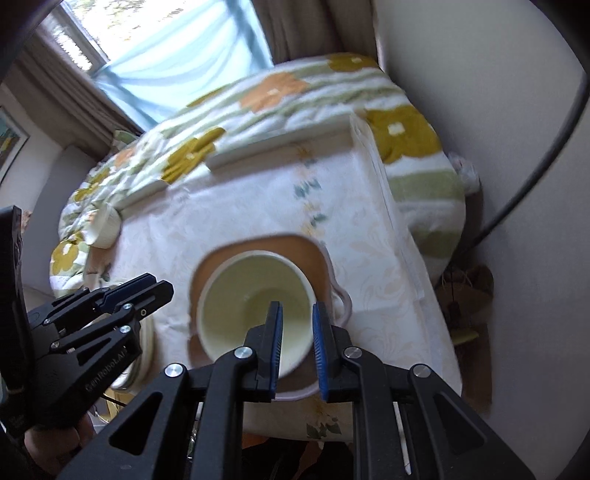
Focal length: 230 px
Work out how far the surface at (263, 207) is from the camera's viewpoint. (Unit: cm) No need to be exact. 31 cm
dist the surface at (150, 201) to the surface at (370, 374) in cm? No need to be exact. 51 cm
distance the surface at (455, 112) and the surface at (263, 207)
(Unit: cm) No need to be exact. 68 cm
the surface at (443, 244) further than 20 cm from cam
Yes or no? yes
